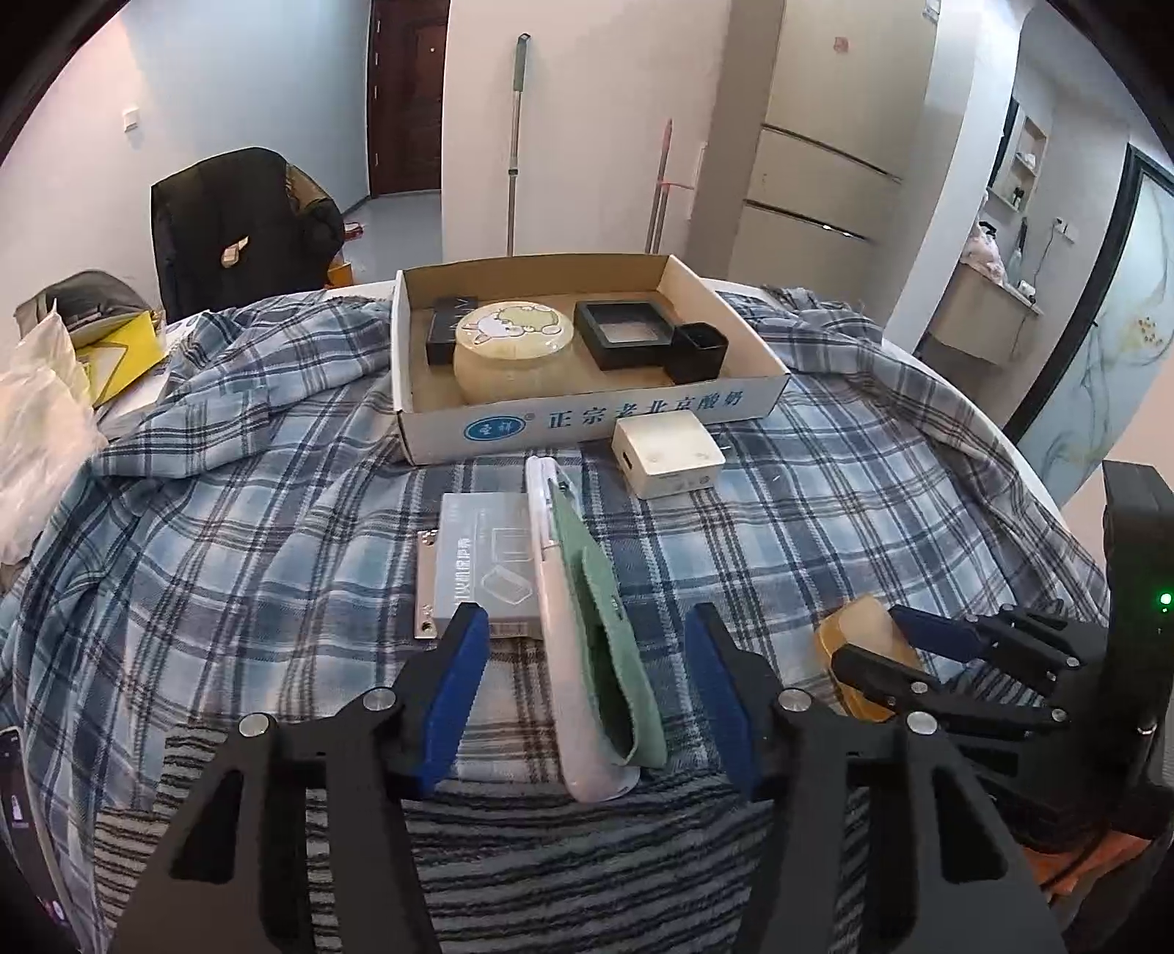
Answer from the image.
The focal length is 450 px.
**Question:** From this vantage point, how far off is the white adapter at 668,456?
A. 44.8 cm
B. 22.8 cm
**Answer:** B

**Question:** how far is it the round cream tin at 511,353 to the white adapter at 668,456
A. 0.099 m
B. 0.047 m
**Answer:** A

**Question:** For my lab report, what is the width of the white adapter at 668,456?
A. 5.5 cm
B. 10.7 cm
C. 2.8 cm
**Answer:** A

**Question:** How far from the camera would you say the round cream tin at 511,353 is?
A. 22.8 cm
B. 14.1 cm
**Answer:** A

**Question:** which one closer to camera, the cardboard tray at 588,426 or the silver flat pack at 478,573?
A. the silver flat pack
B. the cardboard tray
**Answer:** A

